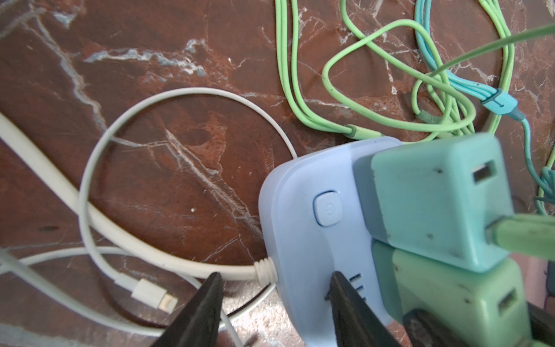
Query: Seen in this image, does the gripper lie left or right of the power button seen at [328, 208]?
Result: left
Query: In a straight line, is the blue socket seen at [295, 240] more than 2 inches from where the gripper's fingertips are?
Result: No
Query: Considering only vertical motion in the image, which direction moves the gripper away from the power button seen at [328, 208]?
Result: down
